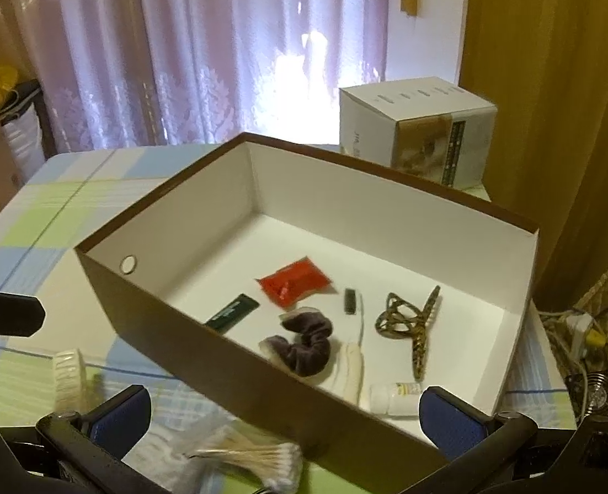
the point at (600, 282) → the point at (307, 112) length (millimeters): 1163
the point at (431, 52) observed depth (millimeters): 744
depth order the point at (251, 474) vs the point at (310, 47) - farther: point at (310, 47)
measured depth of the point at (600, 282) (millimeters): 740
